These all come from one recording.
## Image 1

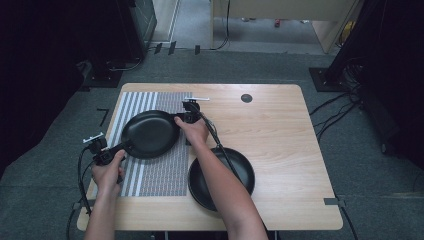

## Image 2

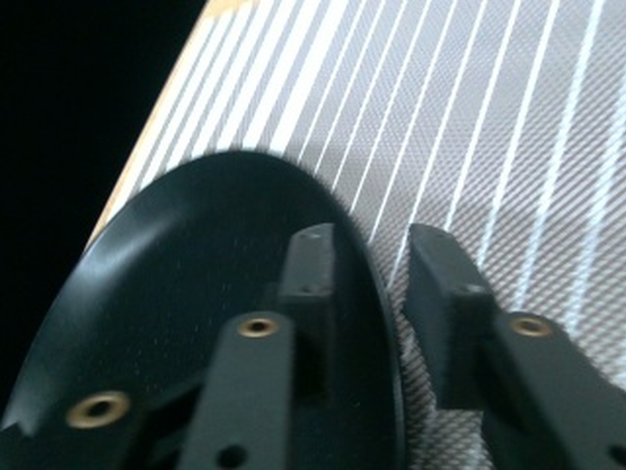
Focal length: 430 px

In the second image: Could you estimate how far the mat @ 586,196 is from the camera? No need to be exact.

Approx. 10 centimeters

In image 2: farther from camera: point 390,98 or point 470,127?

Point 390,98

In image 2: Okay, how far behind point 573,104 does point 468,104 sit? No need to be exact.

Approx. 2 centimeters

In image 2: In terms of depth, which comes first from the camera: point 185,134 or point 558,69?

Point 558,69

